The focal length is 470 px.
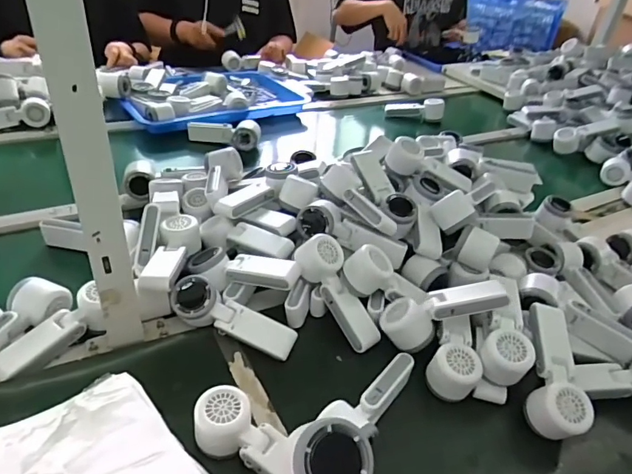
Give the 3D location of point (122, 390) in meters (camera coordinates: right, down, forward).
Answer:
(-0.201, 0.159, 0.489)

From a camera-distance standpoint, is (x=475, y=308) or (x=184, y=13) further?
(x=184, y=13)

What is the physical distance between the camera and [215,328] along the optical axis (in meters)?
0.623

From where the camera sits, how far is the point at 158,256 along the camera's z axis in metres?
0.652

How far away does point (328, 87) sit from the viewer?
4.724 feet

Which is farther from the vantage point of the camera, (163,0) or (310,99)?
(163,0)

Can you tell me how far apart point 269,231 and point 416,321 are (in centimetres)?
25.4

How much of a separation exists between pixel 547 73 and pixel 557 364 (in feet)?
4.135

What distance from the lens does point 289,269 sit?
2.076ft

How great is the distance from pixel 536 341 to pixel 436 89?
1.109 meters

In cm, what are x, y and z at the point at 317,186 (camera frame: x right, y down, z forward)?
(0.2, -8.3, 77.6)

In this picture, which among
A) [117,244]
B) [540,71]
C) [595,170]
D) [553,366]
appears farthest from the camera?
[540,71]

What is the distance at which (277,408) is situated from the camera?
554mm

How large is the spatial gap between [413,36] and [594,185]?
3.478 ft

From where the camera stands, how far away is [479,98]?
165.8 cm

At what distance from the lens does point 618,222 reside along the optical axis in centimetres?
107.8

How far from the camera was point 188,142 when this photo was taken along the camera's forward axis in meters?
1.118

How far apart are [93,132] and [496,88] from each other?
1466mm

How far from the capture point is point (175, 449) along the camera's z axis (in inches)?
17.84

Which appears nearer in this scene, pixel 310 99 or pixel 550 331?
pixel 550 331

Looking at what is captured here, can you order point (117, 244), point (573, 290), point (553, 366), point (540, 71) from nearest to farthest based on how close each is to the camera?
point (117, 244)
point (553, 366)
point (573, 290)
point (540, 71)

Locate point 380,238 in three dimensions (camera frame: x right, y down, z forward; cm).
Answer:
(9.5, 0.3, 69.6)

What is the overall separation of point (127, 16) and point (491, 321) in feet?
4.961
